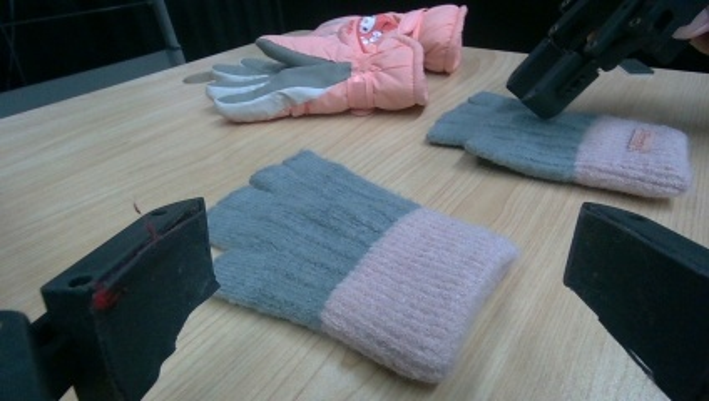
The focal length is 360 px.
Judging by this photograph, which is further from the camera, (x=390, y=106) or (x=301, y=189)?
(x=390, y=106)

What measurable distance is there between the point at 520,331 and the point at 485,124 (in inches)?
6.42

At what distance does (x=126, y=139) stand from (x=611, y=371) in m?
0.366

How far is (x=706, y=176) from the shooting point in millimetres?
216

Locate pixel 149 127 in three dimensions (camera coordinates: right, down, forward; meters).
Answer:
(-0.189, -0.067, 0.334)

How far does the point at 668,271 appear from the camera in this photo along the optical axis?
0.065m

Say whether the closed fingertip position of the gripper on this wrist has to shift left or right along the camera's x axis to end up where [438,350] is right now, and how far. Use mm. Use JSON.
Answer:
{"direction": "right", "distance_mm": 19}

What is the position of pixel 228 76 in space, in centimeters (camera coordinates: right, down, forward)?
(-12.2, -12.2, 35.5)

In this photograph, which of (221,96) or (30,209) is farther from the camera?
(221,96)

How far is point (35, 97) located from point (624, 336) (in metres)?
1.392

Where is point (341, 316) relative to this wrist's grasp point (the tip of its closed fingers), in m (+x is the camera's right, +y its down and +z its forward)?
(-0.015, 0.038, 0.027)

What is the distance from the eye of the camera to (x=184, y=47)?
1207mm

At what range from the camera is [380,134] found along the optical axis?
0.289 meters

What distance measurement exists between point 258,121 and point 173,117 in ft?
0.308

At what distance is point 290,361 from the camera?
0.452ft

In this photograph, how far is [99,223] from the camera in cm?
21.9

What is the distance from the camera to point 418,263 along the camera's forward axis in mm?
151

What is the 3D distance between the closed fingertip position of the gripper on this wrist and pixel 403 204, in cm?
8.4

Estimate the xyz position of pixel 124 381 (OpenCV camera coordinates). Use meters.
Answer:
(-0.039, 0.031, 0.062)

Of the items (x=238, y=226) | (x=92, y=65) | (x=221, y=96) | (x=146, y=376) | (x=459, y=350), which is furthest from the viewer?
(x=92, y=65)

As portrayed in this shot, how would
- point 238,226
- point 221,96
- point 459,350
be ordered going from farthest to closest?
point 221,96 → point 238,226 → point 459,350

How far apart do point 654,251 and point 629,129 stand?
213 millimetres

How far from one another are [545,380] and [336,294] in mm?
81

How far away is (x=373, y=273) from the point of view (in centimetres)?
15.0

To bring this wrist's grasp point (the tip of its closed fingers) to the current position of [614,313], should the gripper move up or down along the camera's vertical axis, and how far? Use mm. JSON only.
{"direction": "down", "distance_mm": 18}

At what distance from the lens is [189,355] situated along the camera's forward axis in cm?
14.3
